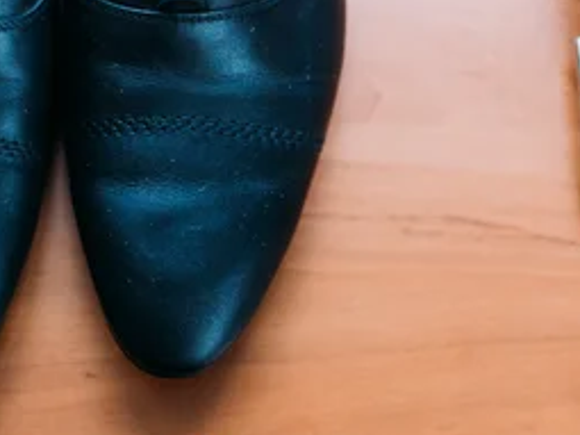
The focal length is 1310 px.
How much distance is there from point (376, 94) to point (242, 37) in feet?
0.33

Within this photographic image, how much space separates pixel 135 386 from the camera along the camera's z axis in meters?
0.69

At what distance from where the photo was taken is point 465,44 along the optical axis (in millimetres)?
747

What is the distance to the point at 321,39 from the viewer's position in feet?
2.28

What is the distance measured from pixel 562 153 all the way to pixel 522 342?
0.36 feet

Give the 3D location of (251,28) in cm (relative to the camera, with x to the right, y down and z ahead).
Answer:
(-2, -10, 67)

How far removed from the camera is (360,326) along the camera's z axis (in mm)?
712

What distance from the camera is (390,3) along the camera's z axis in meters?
0.75

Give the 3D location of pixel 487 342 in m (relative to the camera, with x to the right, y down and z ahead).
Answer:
(0.11, 0.07, 0.72)

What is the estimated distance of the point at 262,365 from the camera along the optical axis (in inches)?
27.6

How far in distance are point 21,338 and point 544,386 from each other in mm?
285

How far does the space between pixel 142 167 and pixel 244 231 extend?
2.4 inches

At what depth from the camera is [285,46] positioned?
0.68 m

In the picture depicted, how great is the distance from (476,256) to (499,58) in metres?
0.12

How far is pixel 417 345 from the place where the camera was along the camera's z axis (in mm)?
713

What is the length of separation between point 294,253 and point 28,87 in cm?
17

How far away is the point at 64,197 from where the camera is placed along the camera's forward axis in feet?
2.32

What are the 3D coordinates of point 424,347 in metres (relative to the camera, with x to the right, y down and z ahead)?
(0.07, 0.07, 0.71)
